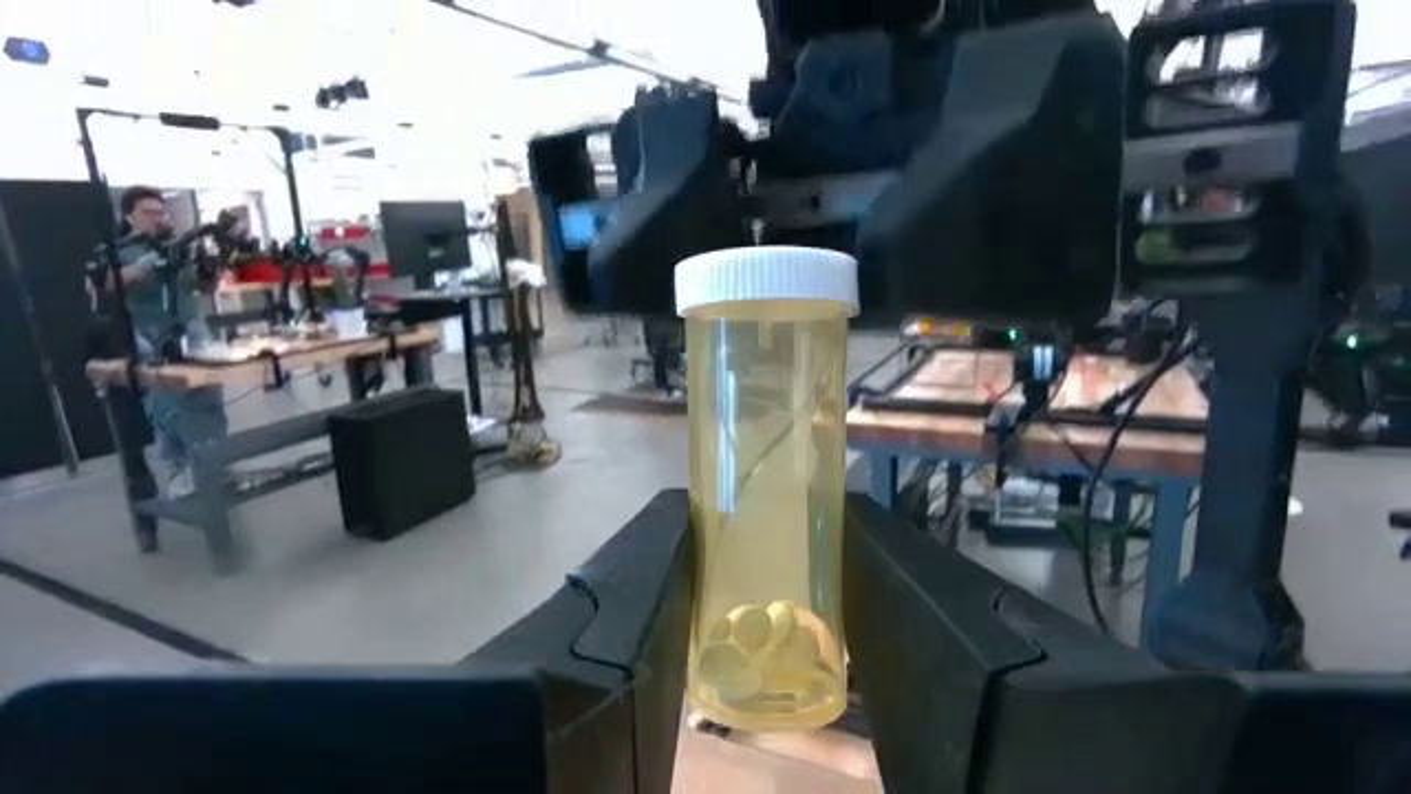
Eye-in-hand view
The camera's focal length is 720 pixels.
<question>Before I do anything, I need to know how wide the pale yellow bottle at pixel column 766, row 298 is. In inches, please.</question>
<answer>It's about 0.8 inches across.</answer>
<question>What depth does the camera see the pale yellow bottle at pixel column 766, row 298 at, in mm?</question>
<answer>It's 93 millimeters away.</answer>
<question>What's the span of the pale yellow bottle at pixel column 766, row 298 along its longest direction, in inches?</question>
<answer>Around 2.5 inches, longest side.</answer>
